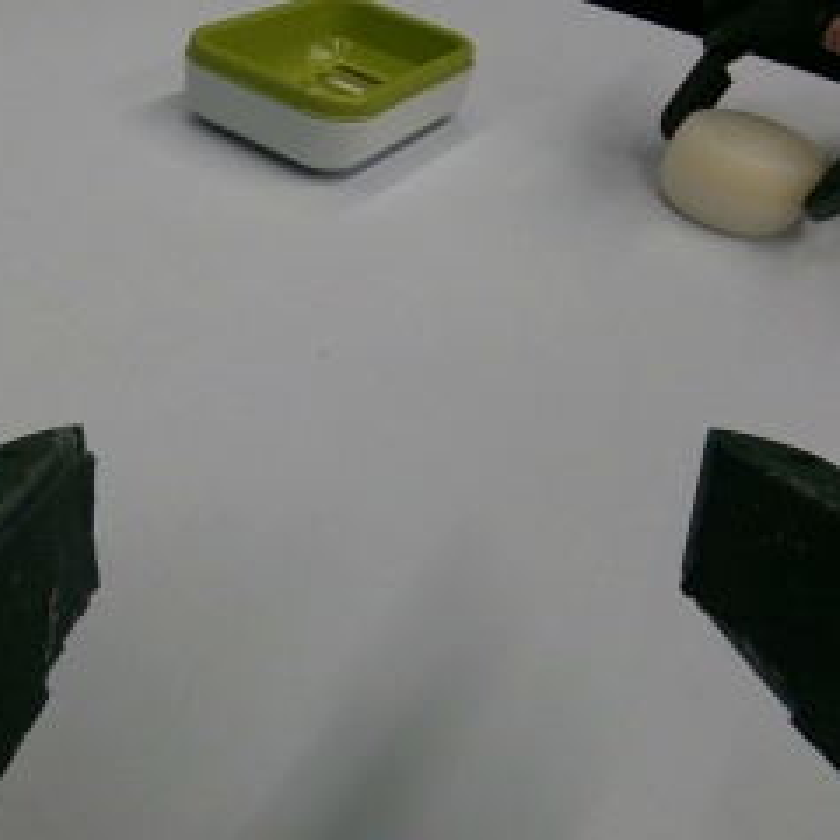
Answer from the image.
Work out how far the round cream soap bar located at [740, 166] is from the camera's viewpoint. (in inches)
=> 13.0 inches
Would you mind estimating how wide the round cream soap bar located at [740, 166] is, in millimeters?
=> 62 millimeters
